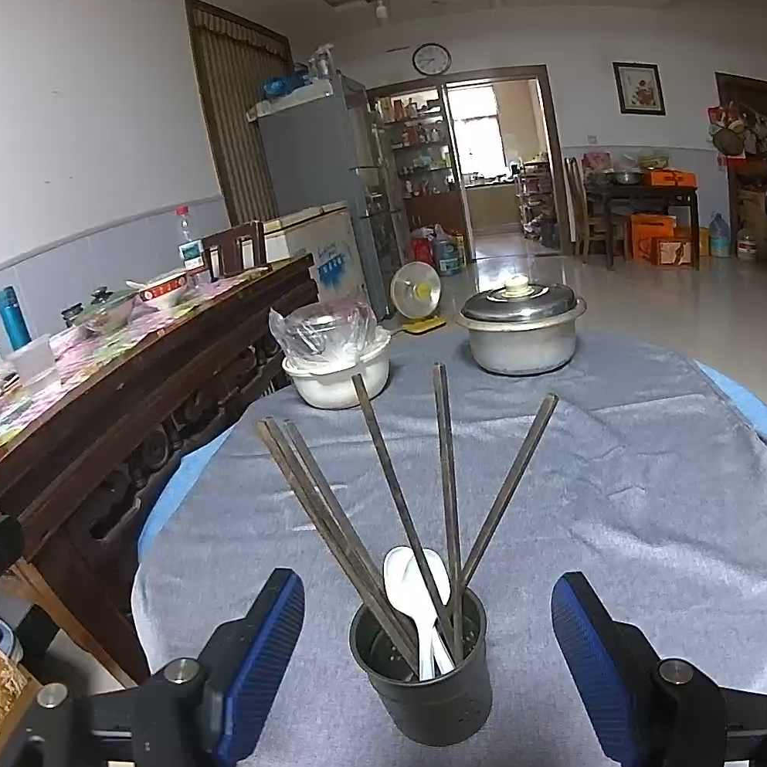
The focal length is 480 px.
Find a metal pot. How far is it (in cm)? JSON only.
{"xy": [520, 326], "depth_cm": 68.3}
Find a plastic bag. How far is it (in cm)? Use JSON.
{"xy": [327, 337], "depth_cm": 69.4}
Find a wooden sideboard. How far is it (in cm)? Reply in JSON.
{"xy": [83, 476], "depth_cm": 48.4}
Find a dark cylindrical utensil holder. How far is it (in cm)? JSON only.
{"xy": [443, 710], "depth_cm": 25.3}
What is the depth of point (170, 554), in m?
0.506
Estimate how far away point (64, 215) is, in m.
1.250
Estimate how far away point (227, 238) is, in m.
1.513
